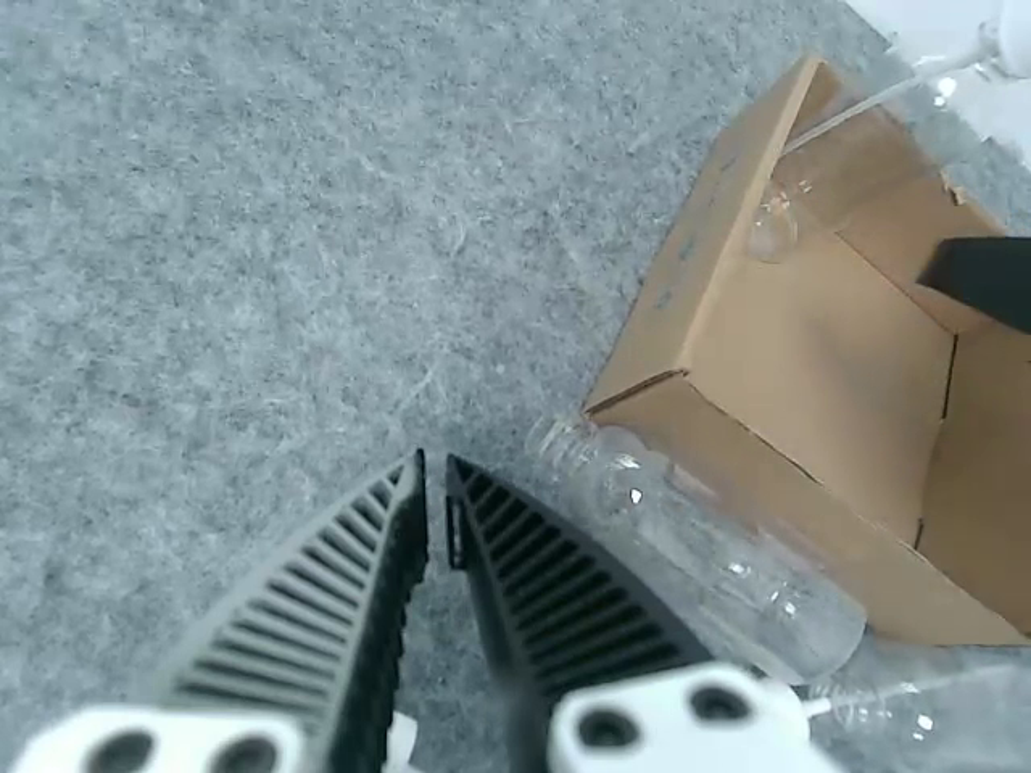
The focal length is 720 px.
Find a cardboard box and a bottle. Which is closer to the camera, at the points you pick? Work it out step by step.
Cardboard box: pixel (849, 406), depth ≈ 31.7 cm
Bottle: pixel (753, 599), depth ≈ 22.2 cm
Depths: 22.2 < 31.7
Closer: bottle
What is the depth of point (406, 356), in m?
0.219
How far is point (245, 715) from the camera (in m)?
0.076
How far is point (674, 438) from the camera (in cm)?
21.6
